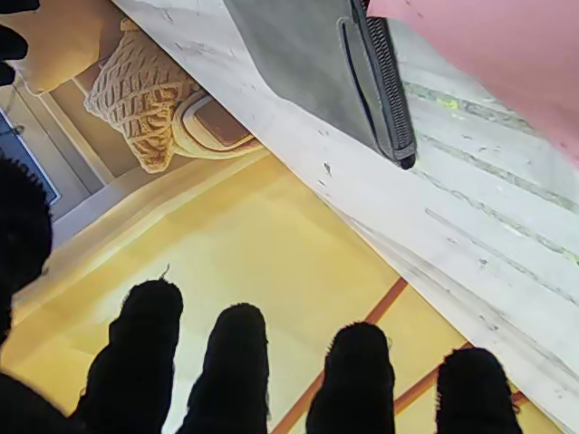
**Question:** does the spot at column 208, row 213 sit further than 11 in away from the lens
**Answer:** yes

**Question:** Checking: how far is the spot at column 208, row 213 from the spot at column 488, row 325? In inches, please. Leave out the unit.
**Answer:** 12.9

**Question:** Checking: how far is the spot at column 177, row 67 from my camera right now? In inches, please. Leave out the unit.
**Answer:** 29.4

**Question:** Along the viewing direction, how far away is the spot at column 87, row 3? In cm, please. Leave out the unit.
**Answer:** 81.7

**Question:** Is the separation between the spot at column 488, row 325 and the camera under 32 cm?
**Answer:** no

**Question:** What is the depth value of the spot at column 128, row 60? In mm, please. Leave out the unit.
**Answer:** 758

